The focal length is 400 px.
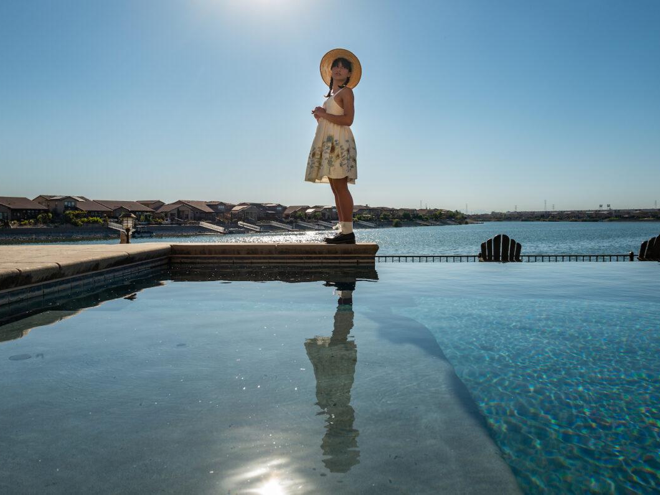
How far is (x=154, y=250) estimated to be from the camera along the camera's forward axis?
289 inches

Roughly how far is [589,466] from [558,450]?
0.13 meters

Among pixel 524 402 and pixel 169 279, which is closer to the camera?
pixel 524 402

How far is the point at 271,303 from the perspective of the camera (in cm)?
467

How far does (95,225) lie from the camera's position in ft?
243

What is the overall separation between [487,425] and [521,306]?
9.69 ft

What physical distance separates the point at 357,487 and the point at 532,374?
5.37 feet

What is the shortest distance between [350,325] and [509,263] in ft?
23.2

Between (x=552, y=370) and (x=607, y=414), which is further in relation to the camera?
(x=552, y=370)

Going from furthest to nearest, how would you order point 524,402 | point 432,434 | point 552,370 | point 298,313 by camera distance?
point 298,313 > point 552,370 > point 524,402 > point 432,434

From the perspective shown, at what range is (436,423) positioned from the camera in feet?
6.14

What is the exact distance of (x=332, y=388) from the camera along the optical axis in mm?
2264

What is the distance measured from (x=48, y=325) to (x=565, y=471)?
4032 mm

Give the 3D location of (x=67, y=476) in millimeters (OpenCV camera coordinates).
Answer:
(-961, 839, 1467)

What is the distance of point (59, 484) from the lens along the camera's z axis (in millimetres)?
1416

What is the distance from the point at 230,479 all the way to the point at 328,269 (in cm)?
636

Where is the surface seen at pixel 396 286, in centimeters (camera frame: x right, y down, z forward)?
(100, 58, 597)

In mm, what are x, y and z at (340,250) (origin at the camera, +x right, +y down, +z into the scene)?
(221, 62, 7931)

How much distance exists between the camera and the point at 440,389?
229cm

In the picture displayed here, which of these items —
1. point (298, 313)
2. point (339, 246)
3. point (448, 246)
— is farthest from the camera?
point (448, 246)

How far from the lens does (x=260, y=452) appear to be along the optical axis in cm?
163

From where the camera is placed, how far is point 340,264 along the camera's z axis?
26.1 ft

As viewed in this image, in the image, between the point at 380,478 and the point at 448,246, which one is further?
the point at 448,246
